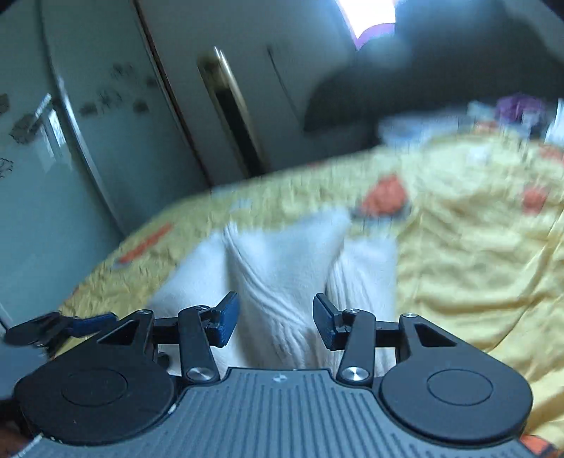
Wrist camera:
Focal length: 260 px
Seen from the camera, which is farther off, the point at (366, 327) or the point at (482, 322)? The point at (482, 322)
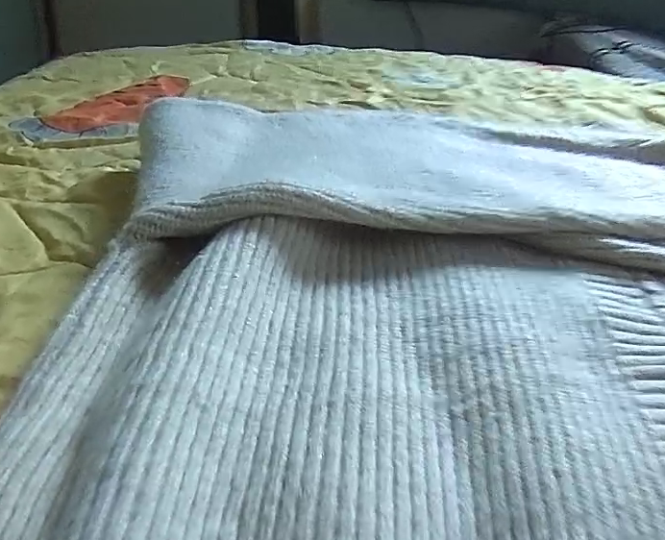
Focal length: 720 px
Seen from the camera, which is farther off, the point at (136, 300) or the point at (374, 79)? The point at (374, 79)
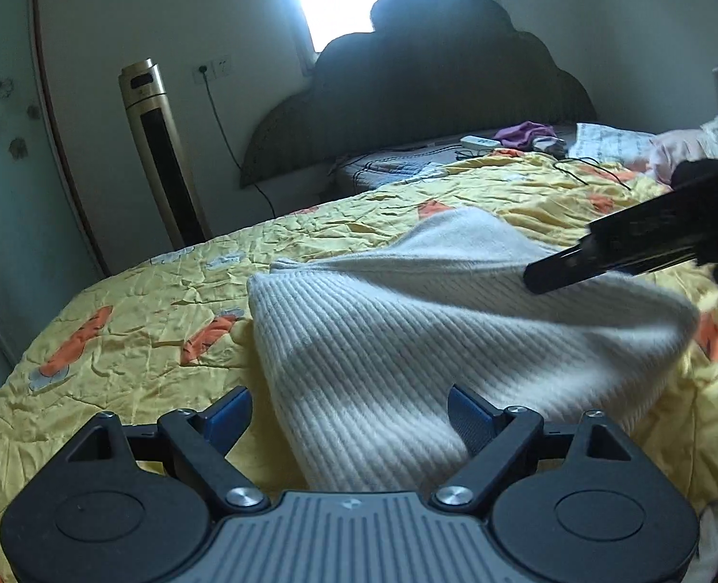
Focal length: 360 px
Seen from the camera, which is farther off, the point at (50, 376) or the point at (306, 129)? The point at (306, 129)
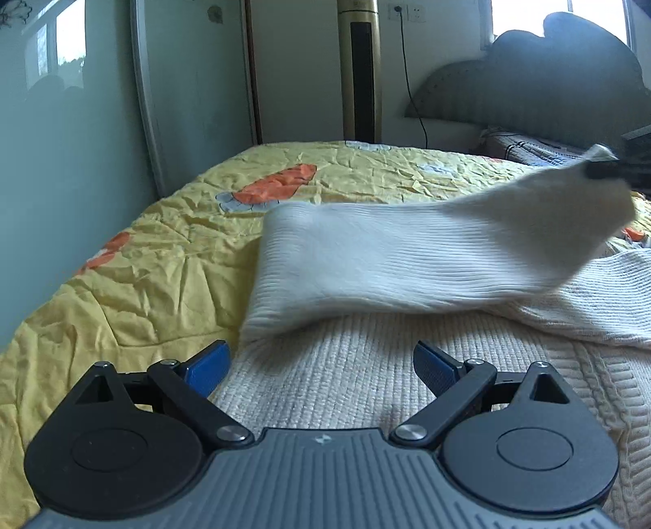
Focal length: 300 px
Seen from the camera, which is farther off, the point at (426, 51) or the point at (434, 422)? The point at (426, 51)
